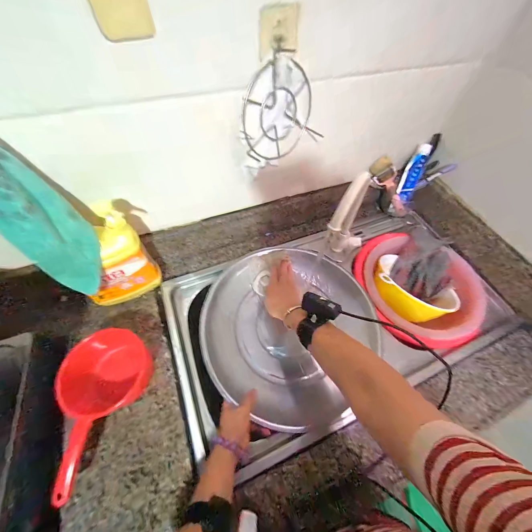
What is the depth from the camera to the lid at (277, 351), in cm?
54.1
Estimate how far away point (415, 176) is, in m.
0.643
